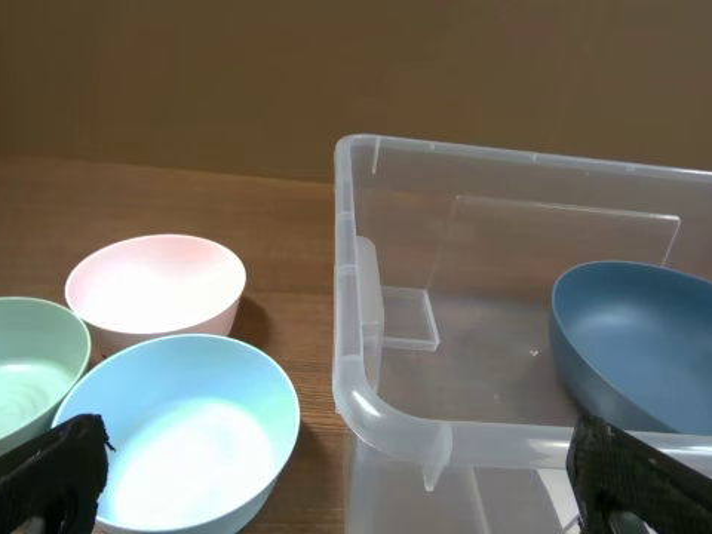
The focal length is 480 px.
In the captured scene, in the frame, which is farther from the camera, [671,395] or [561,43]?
[561,43]

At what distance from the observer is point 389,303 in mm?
410

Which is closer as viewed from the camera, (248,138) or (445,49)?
(445,49)

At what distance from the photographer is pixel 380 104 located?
22.21 inches

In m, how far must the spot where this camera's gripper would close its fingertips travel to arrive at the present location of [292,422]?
0.162

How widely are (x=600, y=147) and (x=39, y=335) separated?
2.020ft

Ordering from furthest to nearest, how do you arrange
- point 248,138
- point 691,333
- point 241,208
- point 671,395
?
point 248,138 > point 241,208 > point 691,333 > point 671,395

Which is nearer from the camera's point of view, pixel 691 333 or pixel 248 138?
pixel 691 333

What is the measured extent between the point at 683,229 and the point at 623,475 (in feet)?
1.325

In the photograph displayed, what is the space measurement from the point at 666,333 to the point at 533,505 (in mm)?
198

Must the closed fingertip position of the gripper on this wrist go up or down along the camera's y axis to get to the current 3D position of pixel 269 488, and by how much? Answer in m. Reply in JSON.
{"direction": "down", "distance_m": 0.067}

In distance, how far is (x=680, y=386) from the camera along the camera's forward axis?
13.93 inches

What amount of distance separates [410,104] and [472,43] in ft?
0.300

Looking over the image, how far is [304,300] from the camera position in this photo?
405 millimetres

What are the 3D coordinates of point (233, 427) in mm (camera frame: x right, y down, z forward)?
(-73, 96, 285)

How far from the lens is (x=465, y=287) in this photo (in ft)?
1.408

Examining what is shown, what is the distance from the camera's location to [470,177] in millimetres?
376

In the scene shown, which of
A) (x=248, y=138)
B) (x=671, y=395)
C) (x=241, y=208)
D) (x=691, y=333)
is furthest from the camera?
(x=248, y=138)

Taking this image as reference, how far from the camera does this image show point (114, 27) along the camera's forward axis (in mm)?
511

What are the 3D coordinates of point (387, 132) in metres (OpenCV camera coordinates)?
(0.038, -0.162, 0.583)

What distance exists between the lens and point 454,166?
371 millimetres

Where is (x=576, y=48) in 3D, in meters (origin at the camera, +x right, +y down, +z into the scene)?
(0.242, -0.241, 0.534)

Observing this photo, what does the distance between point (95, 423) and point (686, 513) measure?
0.098 meters

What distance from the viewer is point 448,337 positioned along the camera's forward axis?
0.385 metres

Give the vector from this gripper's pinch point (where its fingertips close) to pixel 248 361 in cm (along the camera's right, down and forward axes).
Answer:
(-5.9, 2.1, 18.5)

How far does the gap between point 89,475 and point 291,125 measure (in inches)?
20.90

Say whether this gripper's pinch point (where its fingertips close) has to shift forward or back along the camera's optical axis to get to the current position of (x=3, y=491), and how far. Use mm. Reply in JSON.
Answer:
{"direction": "back", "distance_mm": 29}
